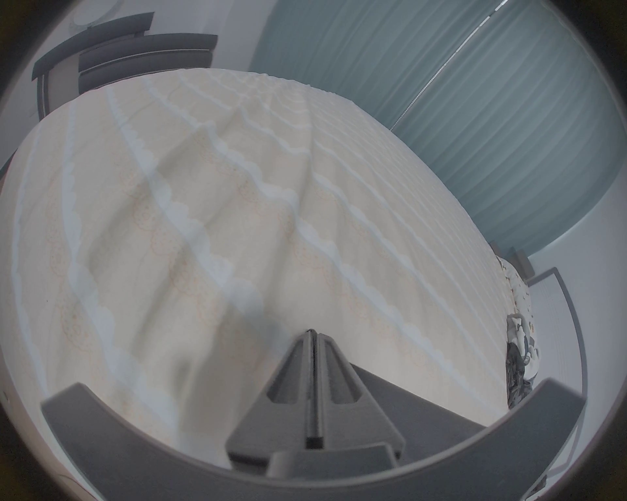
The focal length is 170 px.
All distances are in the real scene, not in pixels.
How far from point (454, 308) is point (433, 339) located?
95 mm

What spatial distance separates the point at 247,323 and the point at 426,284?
21.1 centimetres

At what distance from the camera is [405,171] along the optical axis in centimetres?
41.5

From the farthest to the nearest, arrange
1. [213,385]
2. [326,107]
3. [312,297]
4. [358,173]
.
[326,107]
[358,173]
[312,297]
[213,385]

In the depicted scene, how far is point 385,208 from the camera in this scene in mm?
232

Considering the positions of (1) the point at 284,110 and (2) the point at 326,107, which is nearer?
(1) the point at 284,110

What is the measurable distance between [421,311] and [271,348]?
6.50 inches

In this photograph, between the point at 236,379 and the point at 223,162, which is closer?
the point at 236,379

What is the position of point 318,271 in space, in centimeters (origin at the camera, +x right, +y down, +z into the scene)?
(0.5, 1.6, 12.9)

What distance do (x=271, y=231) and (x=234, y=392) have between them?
0.347 feet

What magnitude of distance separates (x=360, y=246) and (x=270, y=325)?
113 mm

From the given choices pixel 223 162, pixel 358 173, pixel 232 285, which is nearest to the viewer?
pixel 232 285

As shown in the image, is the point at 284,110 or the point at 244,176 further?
the point at 284,110

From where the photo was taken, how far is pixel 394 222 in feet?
0.739

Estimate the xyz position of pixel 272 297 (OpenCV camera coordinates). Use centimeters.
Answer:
(-2.5, 2.9, 10.3)

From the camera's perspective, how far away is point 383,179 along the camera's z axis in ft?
0.950

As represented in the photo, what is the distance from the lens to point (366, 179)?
25.1 centimetres

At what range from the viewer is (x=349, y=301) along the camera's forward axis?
0.424 ft

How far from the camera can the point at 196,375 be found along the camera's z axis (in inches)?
2.47

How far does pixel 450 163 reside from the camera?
3.124 feet

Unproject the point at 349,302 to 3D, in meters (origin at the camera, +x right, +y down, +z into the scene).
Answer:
(0.029, 0.041, 0.129)

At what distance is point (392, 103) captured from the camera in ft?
3.005

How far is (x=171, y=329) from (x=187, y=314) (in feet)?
0.039
